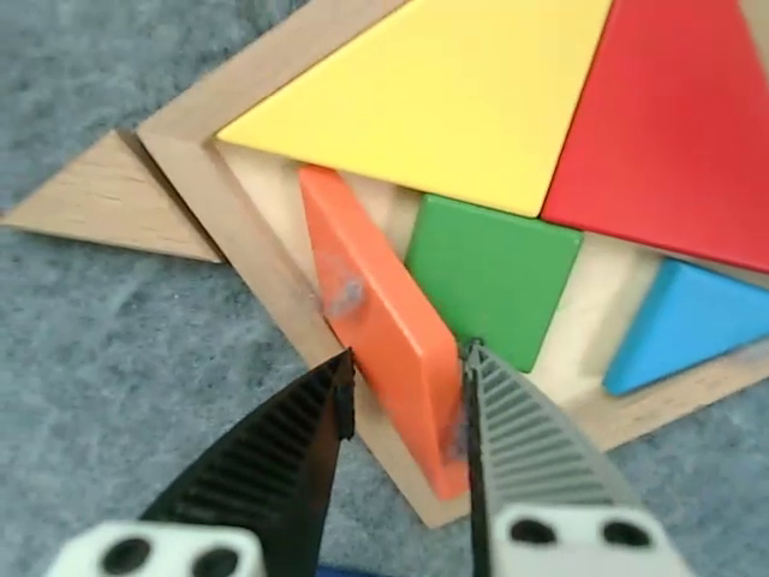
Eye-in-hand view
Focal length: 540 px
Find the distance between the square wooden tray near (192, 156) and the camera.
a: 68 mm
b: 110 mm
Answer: b
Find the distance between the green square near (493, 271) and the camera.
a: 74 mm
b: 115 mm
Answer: b
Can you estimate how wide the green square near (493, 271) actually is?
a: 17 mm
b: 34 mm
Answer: b
